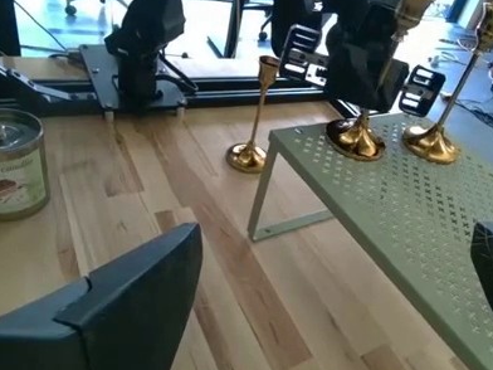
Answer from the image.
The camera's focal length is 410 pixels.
> Measure how far the brass holder at (426, 141) is from the gripper's fingertips. In inches, please.
about 14.7 in
> if the hand moves 28 in straight ahead, does it still fall short of the candle stick holder at (354, 140)
no
> The candle stick holder at (354, 140), left or right of the fingertips, and how much, in inches?
right: 1.5 in
